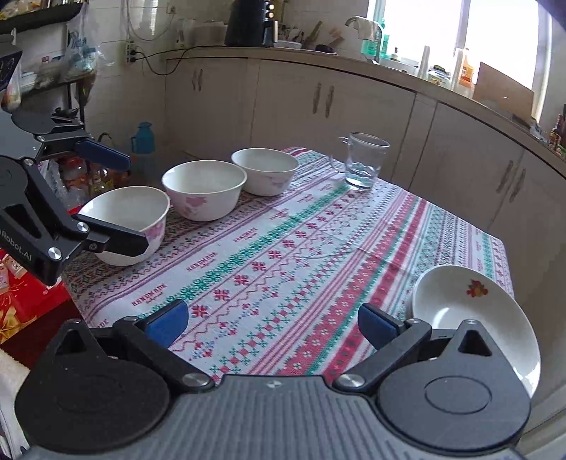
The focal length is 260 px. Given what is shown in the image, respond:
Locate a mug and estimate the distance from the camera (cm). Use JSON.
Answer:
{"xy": [364, 161], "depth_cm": 44.5}

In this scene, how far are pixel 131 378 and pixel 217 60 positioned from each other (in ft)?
5.112

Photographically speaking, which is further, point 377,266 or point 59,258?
point 377,266

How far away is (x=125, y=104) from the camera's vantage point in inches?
52.77

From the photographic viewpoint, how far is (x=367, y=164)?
44.7 centimetres

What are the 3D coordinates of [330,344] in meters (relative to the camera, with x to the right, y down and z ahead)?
(0.049, 0.088, 0.216)

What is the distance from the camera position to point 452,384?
0.044 meters

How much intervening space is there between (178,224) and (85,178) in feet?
3.989

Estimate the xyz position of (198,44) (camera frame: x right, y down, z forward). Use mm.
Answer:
(-492, -1278, 1283)

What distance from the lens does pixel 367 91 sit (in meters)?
0.861

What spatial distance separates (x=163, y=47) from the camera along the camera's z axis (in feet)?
4.231

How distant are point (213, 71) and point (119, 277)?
1.423 m

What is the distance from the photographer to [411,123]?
2.688 ft

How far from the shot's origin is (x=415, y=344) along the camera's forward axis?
0.234 feet

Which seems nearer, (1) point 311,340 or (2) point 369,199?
(1) point 311,340

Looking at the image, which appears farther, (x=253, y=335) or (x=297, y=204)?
(x=297, y=204)

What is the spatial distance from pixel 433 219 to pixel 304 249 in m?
0.303

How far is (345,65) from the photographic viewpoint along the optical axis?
0.826 meters
